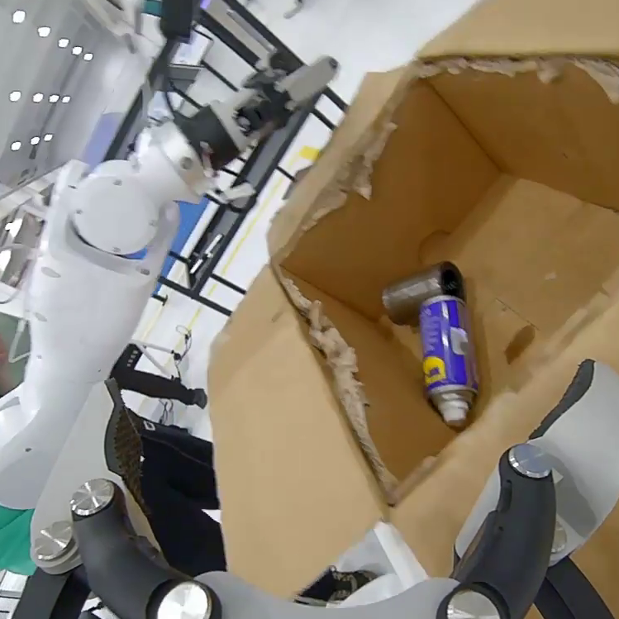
The real-world length of the purple can located at (451, 379) comes to approximately 11.8 centimetres.
For the purple can located at (451, 379), the width is 4.7 centimetres.
